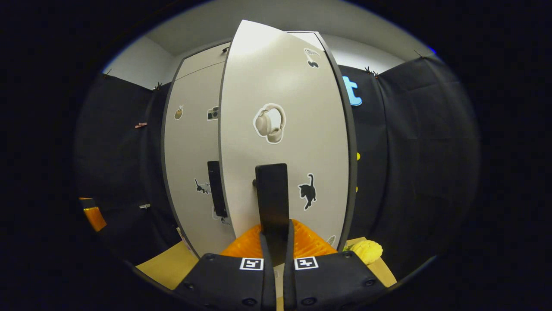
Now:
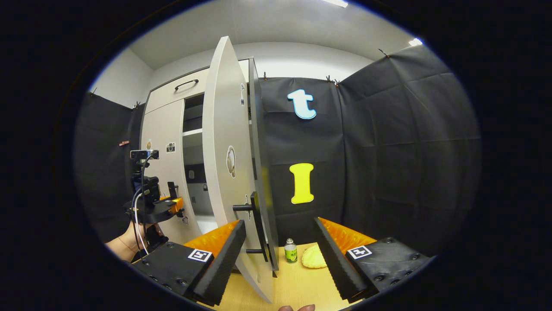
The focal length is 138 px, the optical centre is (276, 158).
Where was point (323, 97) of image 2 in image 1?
[365, 87]
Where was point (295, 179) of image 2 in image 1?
hidden
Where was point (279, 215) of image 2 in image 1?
hidden
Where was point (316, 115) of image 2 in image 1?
[362, 103]
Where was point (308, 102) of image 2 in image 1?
[353, 89]
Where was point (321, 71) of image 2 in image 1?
[356, 62]
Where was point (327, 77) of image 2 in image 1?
[367, 69]
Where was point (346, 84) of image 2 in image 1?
[386, 76]
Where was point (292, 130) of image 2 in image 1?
hidden
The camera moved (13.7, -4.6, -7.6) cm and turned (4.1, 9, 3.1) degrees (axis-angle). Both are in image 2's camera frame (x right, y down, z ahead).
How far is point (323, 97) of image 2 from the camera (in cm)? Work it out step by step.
In image 1: (365, 87)
Lens distortion: too large to triangulate
Depth ~ 94.5 cm
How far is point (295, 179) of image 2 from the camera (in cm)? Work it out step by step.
In image 1: hidden, so can't triangulate
Depth ~ 81.3 cm
